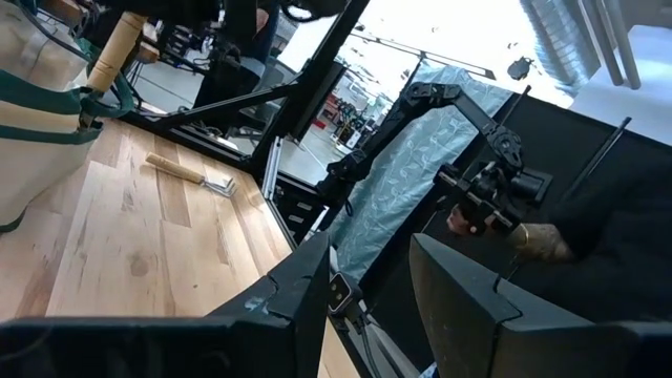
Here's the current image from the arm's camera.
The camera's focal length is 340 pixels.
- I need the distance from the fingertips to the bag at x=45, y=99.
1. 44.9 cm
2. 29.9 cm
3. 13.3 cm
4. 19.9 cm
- 2.
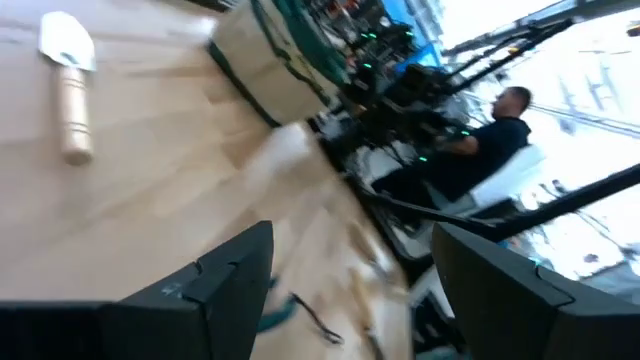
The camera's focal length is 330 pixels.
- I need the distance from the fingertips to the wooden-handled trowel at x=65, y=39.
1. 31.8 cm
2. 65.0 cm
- 1.
